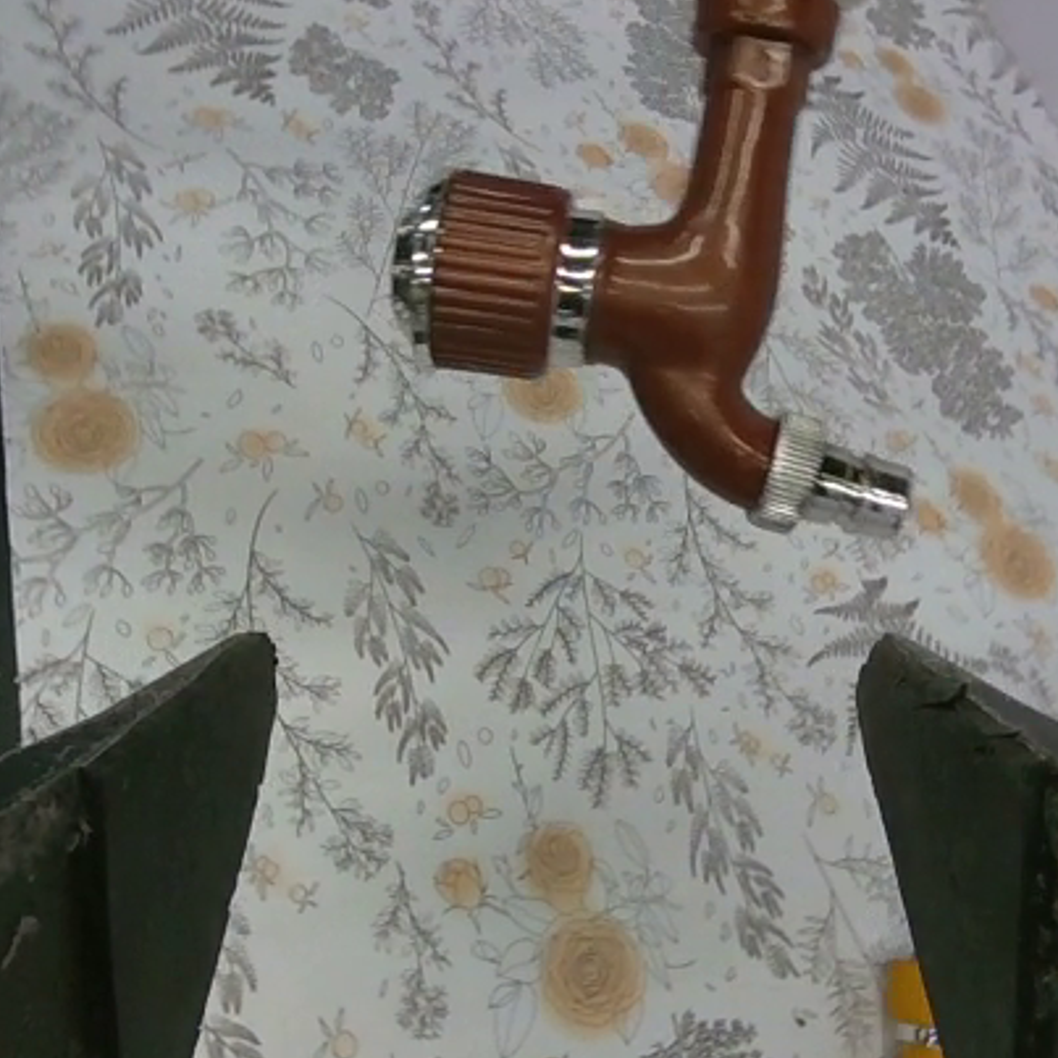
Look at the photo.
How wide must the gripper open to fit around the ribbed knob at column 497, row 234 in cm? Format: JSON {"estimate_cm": 2.2}
